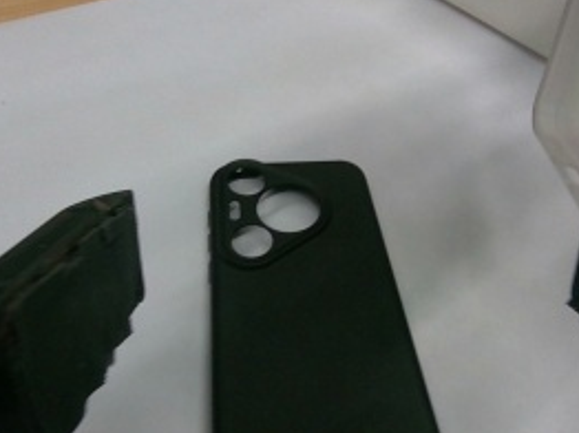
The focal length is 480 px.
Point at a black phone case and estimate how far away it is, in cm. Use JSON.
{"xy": [321, 400], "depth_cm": 16.8}
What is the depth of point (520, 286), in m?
0.220
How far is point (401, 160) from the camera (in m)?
0.268
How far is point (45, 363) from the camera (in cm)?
6.3
